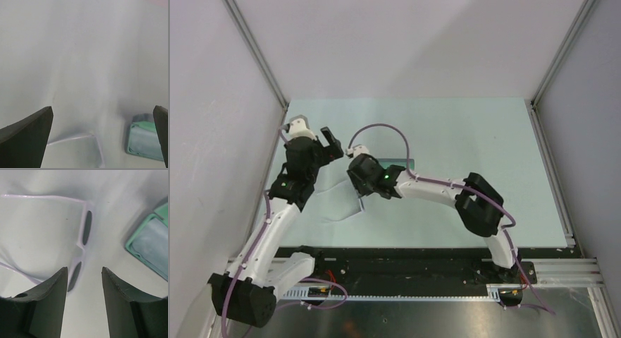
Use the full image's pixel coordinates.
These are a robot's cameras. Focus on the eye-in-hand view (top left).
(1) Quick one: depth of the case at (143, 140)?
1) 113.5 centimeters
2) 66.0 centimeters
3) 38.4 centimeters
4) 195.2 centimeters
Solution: 3
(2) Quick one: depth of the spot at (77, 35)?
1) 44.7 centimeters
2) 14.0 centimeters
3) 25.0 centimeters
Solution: 1
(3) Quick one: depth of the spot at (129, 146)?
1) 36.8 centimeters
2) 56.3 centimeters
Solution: 1
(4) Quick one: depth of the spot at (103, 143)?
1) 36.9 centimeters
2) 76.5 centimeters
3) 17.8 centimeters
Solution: 1
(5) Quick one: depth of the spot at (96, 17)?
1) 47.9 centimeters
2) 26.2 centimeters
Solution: 1
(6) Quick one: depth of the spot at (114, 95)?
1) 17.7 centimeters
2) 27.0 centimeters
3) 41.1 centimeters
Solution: 3
